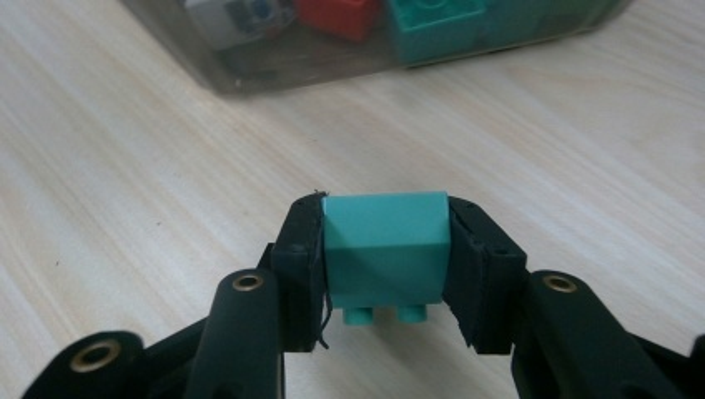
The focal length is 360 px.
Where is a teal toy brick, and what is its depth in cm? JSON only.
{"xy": [388, 228], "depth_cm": 8.8}
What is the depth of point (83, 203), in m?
0.149
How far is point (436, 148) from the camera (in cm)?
14.4
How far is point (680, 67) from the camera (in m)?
0.148
